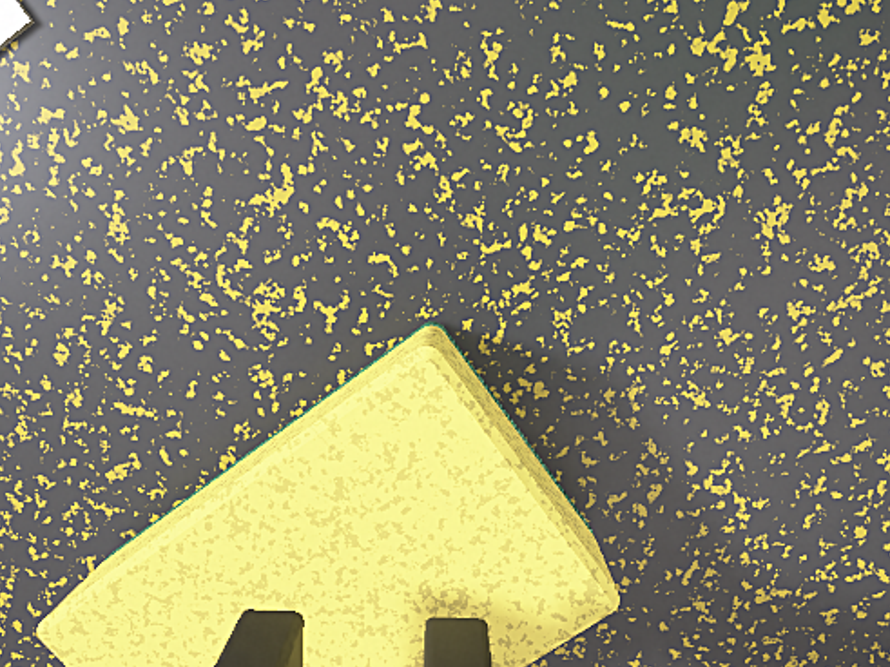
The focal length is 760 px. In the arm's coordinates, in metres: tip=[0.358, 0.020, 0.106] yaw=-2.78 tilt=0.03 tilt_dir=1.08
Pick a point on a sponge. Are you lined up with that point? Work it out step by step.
Sponge: at (348, 557)
Spot straight below the gripper: (377, 599)
Error right in the picture ≈ -0.005 m
Error up in the picture ≈ 0.009 m
Picture right, in the arm's axes = (cos(yaw), sin(yaw)) = (cos(-2.78), sin(-2.78)) = (-0.935, -0.354)
Picture up, in the arm's axes = (-sin(yaw), cos(yaw)) = (0.354, -0.935)
Move = error right × picture right + error up × picture up = -0.005 × (-0.935, -0.354) + 0.009 × (0.354, -0.935) = (0.008, -0.007) m
New position = tip + move = (0.358, 0.020) + (0.008, -0.007) = (0.366, 0.013) m
Length of the move = √(0.008² + (-0.007)²) = 0.011 m
Lined up (within 0.02 m)? 0.011 < 0.02, so yes
